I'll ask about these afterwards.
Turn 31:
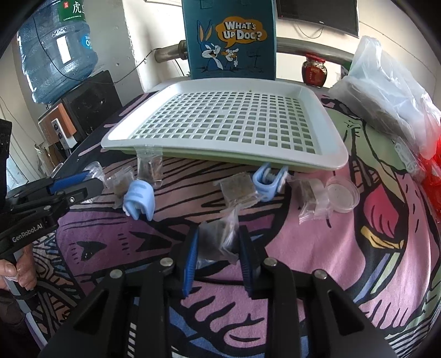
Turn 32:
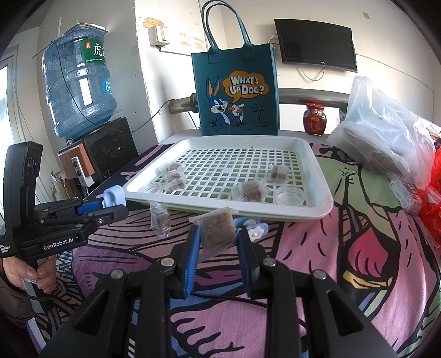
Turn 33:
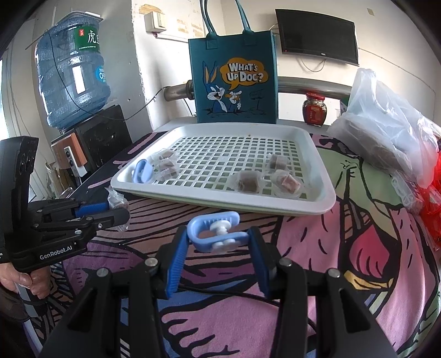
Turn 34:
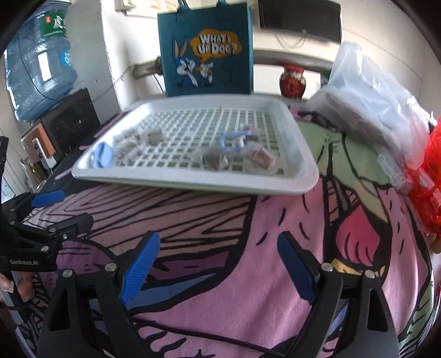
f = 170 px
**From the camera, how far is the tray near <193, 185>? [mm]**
140

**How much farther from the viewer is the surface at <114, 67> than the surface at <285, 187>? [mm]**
239

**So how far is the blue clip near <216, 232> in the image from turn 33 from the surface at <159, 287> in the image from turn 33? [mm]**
61

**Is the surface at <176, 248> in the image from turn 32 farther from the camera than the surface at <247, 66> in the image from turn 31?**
no

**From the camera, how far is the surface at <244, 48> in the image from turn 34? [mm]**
322

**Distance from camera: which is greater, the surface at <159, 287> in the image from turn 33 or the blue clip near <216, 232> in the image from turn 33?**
blue clip near <216, 232> in the image from turn 33

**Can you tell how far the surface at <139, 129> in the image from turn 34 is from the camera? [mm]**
286

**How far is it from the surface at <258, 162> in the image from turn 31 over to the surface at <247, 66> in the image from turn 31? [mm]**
382

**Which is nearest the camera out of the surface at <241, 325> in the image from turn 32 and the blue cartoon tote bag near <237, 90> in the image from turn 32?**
surface at <241, 325> in the image from turn 32

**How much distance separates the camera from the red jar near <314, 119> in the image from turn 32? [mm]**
438

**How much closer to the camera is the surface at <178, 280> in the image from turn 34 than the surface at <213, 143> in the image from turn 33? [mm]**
229

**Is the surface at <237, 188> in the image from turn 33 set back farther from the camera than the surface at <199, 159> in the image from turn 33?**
no

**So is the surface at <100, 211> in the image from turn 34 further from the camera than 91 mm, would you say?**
yes

